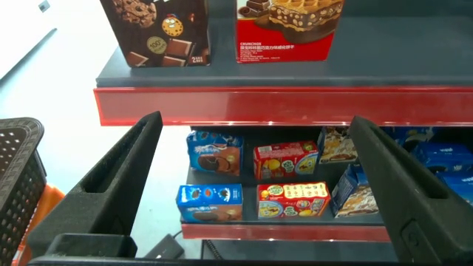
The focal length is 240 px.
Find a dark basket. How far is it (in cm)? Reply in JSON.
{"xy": [22, 170], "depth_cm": 24.7}
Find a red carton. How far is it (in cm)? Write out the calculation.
Pixel: (286, 199)
Edge pixels: (258, 201), (330, 198)
Apparent span = sqrt((330 - 258)^2 + (201 - 198)^2) = 72 px
Physical span ≈ 14.5 cm
Distance = focal length * physical span / apparent span = 240 * 14.5 / 72 = 48.3 cm
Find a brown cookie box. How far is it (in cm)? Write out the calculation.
Pixel: (157, 45)
Edge pixels: (114, 33), (207, 33)
Apparent span = 207 - 114 = 93 px
Physical span ≈ 8.7 cm
Distance = focal length * physical span / apparent span = 240 * 8.7 / 93 = 22.5 cm
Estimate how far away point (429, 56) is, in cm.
25.5
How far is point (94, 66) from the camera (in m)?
1.973
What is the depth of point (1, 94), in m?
1.791
